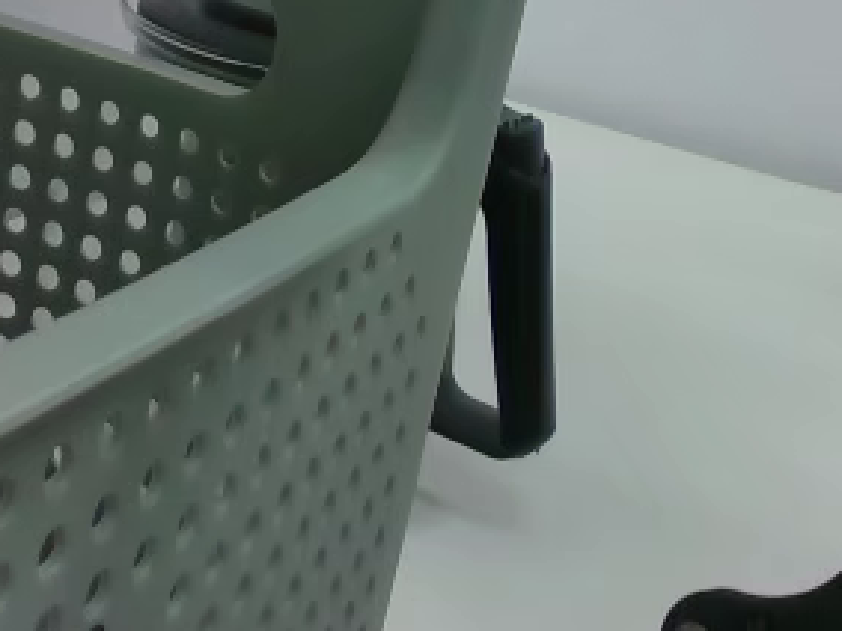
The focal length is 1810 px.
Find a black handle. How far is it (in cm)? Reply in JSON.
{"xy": [516, 206], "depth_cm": 45.7}
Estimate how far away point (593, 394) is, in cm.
58.5
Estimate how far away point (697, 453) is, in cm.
55.8
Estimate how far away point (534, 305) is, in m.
0.469
